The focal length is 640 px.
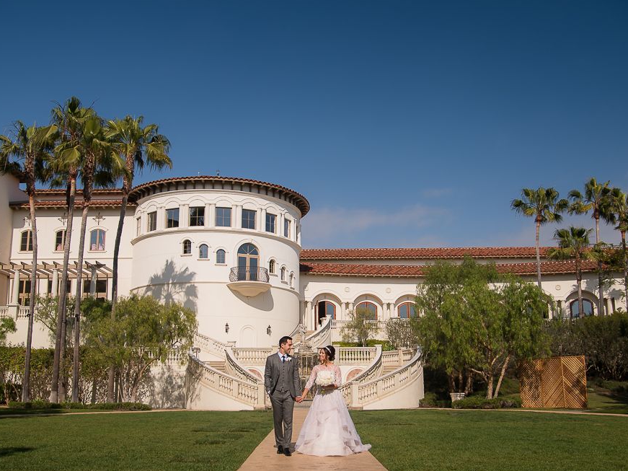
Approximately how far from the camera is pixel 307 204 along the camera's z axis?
4491 cm

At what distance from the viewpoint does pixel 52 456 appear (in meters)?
10.3

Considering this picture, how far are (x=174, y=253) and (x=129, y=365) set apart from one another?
36.9 feet

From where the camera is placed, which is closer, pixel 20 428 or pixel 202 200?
pixel 20 428

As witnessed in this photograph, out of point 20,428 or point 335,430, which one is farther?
point 20,428

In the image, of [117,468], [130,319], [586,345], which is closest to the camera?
[117,468]

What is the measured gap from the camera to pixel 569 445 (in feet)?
38.3

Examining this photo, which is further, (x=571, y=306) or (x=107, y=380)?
(x=571, y=306)

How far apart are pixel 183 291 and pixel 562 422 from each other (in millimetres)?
26739

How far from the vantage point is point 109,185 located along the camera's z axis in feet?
108

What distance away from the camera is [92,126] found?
29.4 metres

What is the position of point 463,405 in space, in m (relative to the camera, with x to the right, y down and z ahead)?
(6.20, 7.01, 26.62)

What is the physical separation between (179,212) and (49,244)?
963 centimetres

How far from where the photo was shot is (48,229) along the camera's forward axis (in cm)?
4323

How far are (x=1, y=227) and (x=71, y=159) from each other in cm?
1716

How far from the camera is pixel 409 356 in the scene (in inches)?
1336

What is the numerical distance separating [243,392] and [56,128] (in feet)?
48.2

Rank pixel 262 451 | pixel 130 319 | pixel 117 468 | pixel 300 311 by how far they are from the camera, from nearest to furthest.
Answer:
pixel 117 468 < pixel 262 451 < pixel 130 319 < pixel 300 311

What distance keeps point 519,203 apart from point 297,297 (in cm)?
1690

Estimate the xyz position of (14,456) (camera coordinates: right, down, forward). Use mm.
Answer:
(-4764, 3514, 10278)

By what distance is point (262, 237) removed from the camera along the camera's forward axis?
135ft

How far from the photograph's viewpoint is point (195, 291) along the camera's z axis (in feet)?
128

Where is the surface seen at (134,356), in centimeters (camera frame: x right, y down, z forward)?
(-815, 550, 2929)
